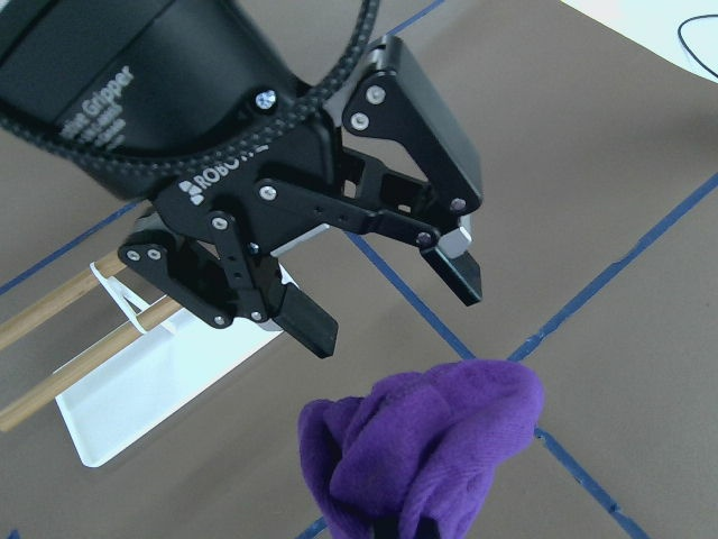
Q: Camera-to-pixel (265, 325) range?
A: around 241 millimetres
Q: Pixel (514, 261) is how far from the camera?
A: around 493 millimetres
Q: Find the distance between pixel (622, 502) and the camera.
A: around 388 millimetres
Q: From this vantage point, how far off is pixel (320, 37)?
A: around 682 millimetres
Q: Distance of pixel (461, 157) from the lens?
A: around 182 millimetres
